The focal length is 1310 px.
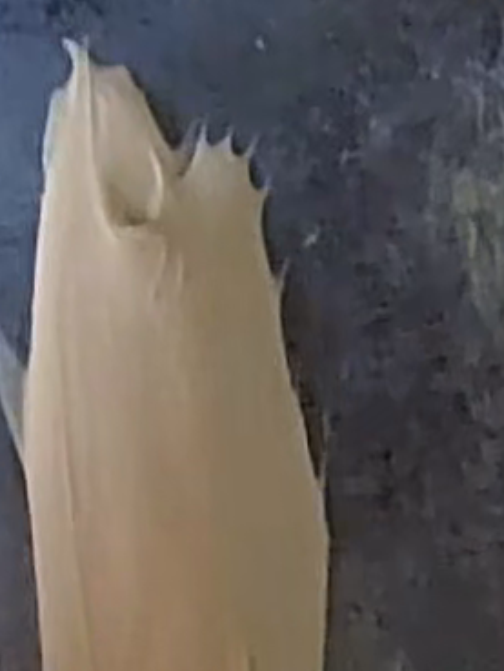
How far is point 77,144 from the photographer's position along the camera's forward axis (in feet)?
1.63

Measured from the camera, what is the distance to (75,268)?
477 millimetres

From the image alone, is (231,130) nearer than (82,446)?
No

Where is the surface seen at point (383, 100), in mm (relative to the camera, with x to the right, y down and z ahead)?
(51, -91, 512)

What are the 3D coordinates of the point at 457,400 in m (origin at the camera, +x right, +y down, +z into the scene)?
(0.075, 0.024, 0.480)

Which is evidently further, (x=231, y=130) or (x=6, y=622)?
(x=231, y=130)

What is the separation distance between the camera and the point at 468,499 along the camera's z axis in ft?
1.54

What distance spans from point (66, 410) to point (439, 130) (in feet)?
0.59

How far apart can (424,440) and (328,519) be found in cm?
4.6

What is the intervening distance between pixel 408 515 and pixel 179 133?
167 millimetres

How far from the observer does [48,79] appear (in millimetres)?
505

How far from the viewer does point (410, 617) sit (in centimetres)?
45.8

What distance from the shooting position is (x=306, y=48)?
1.695ft

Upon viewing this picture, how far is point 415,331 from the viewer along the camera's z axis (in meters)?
0.49

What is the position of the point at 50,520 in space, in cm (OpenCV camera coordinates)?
(-7.1, 6.5, 45.3)

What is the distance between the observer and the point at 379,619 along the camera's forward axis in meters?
0.46

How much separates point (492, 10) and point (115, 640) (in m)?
0.28

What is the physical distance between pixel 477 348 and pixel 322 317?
0.190 feet

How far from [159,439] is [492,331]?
0.427ft

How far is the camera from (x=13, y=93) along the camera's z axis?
503 mm
